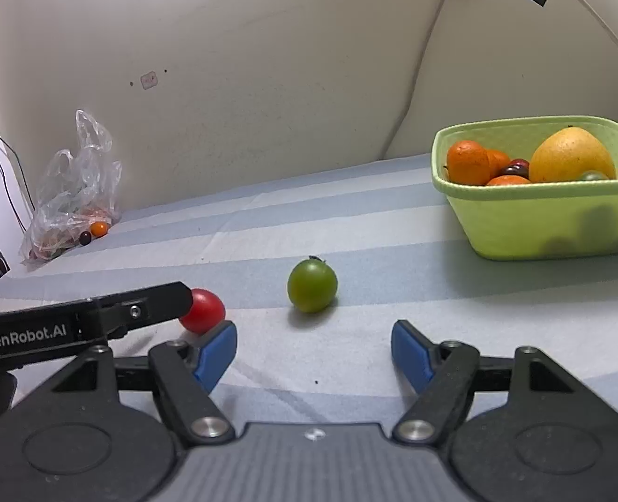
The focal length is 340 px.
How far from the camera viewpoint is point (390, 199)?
31.3cm

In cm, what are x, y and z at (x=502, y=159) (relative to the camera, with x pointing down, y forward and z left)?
(-7.2, 23.9, -15.4)

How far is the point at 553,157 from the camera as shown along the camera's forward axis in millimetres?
172

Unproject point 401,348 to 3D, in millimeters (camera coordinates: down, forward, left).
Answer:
(36, 123, -34)

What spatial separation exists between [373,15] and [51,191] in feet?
2.06

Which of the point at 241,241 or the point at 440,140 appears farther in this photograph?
the point at 241,241

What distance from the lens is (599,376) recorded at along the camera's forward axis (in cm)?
10.0

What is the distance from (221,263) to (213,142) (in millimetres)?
295

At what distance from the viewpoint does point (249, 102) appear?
0.47m

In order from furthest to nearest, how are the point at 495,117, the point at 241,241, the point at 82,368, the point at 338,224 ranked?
1. the point at 495,117
2. the point at 241,241
3. the point at 338,224
4. the point at 82,368

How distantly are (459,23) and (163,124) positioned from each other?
474 millimetres

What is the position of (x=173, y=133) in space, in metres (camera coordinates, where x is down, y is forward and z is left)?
(-0.193, 0.521, 0.224)

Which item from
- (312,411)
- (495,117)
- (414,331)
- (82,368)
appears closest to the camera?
(82,368)

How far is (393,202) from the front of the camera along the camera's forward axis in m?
0.31

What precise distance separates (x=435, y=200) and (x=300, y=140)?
259mm

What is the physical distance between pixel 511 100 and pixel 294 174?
33.5cm

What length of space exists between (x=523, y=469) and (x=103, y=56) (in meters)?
0.70

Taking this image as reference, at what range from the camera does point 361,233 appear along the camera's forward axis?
0.27 metres

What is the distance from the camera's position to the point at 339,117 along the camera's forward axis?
453 millimetres

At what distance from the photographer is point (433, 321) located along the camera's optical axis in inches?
6.52

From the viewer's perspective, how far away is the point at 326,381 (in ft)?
0.51

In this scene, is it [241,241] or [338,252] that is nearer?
[338,252]
